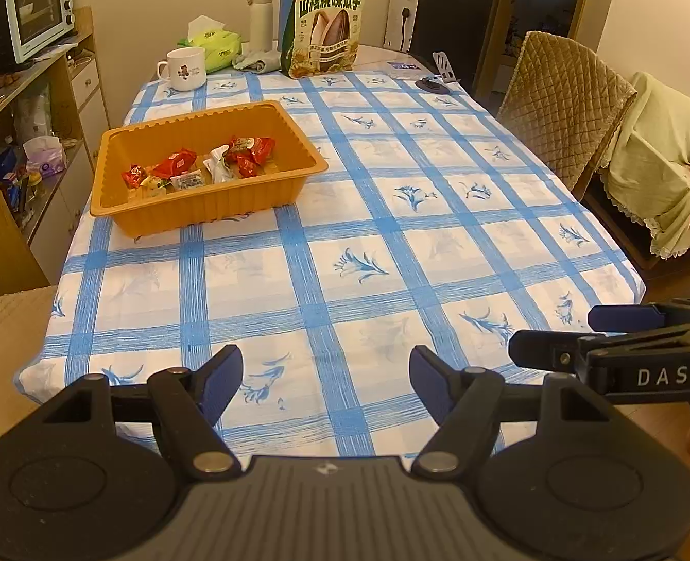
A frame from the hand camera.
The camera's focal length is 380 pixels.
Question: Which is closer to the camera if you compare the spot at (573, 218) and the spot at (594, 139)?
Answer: From the camera's viewpoint, the closer of the spot at (573, 218) and the spot at (594, 139) is the spot at (573, 218).

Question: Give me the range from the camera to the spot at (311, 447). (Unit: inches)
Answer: The camera is separated from the spot at (311, 447) by 11.3 in.

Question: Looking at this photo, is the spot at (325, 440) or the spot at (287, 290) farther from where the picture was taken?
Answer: Between the spot at (325, 440) and the spot at (287, 290), the one lying at greater depth is the spot at (287, 290).

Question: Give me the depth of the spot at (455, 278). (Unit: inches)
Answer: Seen from the camera, the spot at (455, 278) lies at a depth of 16.9 in.

